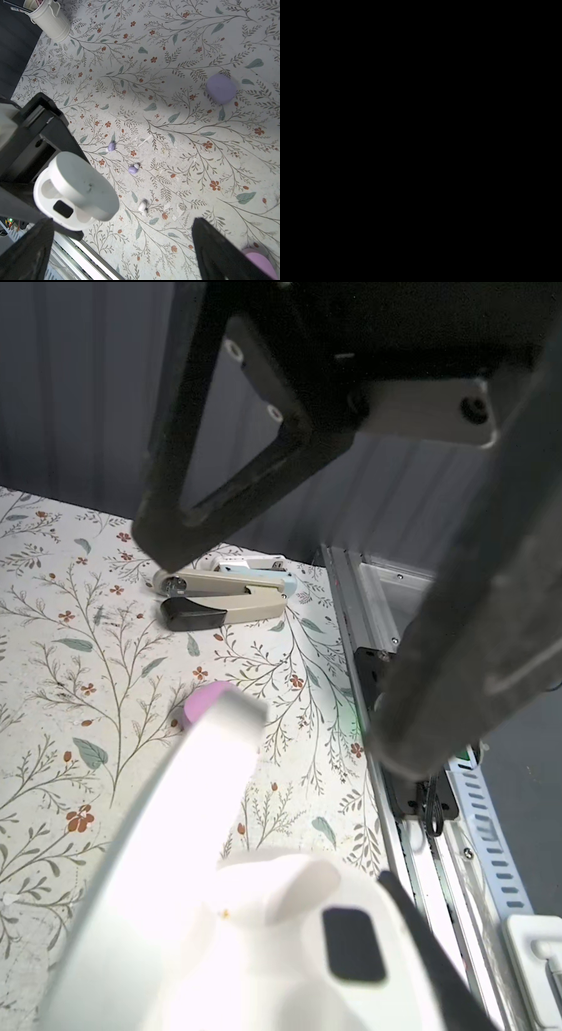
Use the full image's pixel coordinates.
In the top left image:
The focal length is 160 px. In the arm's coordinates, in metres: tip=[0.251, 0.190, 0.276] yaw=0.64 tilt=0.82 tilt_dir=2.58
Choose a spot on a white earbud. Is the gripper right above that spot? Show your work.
White earbud: at (142, 206)
Where the gripper would land: (170, 198)
Offset right in the image ≈ -0.058 m
Offset up in the image ≈ -0.014 m
Image right, in the arm's axes = (cos(yaw), sin(yaw)) = (cos(0.64), sin(0.64)) = (0.802, 0.597)
Image up, in the arm's axes = (-sin(yaw), cos(yaw)) = (-0.597, 0.802)
Move = offset right × image right + offset up × image up = -0.058 × (0.802, 0.597) + (-0.014) × (-0.597, 0.802) = (-0.038, -0.046) m
New position = tip + move = (0.251, 0.190) + (-0.038, -0.046) = (0.213, 0.144) m
Distance to move = √((-0.038)² + (-0.046)²) = 0.060 m
Lined up (within 0.02 m)? 0.060 ≥ 0.02, so no
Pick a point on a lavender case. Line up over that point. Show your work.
Lavender case: at (221, 88)
Where the gripper would land: (170, 198)
Offset right in the image ≈ 0.116 m
Offset up in the image ≈ 0.199 m
Image right, in the arm's axes = (cos(yaw), sin(yaw)) = (cos(0.64), sin(0.64)) = (0.802, 0.597)
Image up, in the arm's axes = (-sin(yaw), cos(yaw)) = (-0.597, 0.802)
Move = offset right × image right + offset up × image up = 0.116 × (0.802, 0.597) + 0.199 × (-0.597, 0.802) = (-0.026, 0.229) m
New position = tip + move = (0.251, 0.190) + (-0.026, 0.229) = (0.225, 0.419) m
Distance to move = √((-0.026)² + 0.229²) = 0.230 m
Lined up already (within 0.02 m)? 0.230 ≥ 0.02, so no
